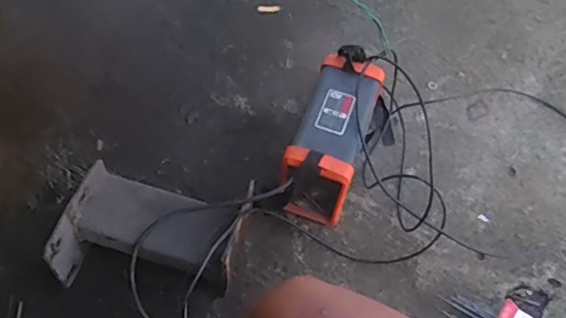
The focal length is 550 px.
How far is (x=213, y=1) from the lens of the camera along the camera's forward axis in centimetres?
119.7

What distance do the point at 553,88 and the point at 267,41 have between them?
572 millimetres

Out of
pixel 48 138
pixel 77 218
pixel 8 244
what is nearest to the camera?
pixel 77 218

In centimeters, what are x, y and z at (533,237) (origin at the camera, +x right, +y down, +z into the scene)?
(41.2, 12.9, 90.4)

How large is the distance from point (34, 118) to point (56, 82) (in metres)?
0.091

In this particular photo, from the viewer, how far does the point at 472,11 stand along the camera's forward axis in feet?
3.863

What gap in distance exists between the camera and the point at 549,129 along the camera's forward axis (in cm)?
102.0

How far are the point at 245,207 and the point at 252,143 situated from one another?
212 millimetres

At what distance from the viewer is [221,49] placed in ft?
3.643

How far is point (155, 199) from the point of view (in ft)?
2.703

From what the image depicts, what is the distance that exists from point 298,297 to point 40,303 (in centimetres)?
46.0

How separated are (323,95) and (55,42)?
0.605 metres

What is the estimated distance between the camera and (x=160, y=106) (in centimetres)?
103.0

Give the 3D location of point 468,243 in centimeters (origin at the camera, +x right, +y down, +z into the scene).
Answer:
(30.6, 13.9, 90.5)

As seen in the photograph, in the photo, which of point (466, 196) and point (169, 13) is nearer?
point (466, 196)

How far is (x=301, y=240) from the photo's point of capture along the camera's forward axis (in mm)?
894

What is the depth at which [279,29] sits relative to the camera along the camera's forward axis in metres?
1.152

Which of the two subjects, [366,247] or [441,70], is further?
[441,70]

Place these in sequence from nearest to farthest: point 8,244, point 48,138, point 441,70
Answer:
point 8,244 → point 48,138 → point 441,70

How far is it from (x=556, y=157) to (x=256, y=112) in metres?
0.548

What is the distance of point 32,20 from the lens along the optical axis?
1.148m

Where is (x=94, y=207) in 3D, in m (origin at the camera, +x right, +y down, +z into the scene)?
(-0.278, 0.071, 0.809)

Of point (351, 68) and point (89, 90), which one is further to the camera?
point (89, 90)
